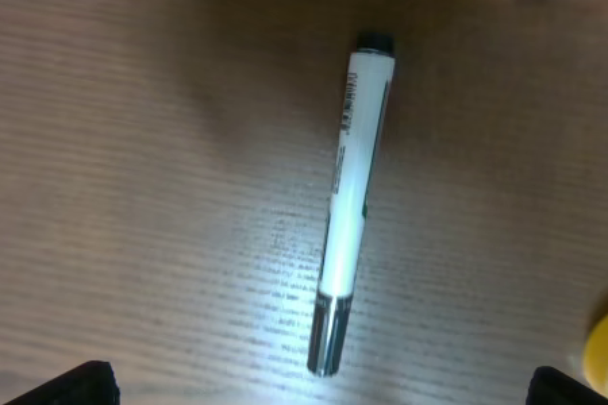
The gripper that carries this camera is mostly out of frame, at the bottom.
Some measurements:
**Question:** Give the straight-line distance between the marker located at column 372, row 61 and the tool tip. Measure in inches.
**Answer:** 4.4

